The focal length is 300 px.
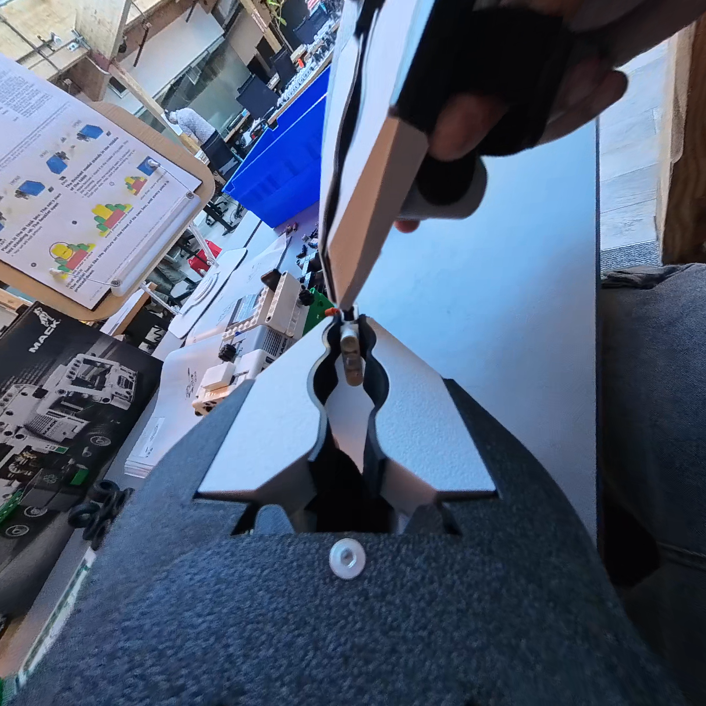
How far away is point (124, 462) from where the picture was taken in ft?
1.332

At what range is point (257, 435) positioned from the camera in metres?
0.077

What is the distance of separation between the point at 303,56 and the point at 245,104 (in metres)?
2.544

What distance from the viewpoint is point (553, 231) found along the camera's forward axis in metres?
0.185

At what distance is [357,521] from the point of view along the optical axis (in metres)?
0.159

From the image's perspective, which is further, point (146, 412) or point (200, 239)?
point (200, 239)

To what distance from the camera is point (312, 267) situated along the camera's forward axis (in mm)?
333

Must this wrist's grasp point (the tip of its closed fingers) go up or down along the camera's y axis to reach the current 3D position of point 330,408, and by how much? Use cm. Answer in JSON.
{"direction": "down", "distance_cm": 5.7}

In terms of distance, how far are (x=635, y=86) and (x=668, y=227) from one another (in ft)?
3.413

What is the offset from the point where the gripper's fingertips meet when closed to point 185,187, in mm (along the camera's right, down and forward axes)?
(-287, -270, 356)

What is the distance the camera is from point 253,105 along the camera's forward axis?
132.24 inches

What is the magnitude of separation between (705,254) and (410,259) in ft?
3.144

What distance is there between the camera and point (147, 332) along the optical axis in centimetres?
175.3

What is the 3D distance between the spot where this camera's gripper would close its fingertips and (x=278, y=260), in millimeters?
345

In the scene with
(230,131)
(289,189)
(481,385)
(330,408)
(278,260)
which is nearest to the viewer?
(481,385)

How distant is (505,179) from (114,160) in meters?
0.607

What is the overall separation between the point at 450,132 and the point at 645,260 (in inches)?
44.93

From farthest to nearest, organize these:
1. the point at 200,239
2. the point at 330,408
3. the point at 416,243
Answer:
the point at 200,239
the point at 416,243
the point at 330,408

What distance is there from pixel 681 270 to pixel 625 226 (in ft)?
3.075

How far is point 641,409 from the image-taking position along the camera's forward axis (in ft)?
0.781

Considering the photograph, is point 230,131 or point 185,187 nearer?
point 185,187

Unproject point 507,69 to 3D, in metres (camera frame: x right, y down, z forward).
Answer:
(0.045, -0.083, 0.086)

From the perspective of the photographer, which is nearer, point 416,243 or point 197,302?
point 416,243

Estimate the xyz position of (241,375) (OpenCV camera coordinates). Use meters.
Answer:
(-0.078, 0.015, 0.205)

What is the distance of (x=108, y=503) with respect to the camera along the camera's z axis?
35.7cm

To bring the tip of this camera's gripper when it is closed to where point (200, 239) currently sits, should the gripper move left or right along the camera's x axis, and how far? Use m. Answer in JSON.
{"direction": "left", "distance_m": 0.306}

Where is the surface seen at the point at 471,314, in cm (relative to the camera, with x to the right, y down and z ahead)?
(7.6, -2.4, 19.0)
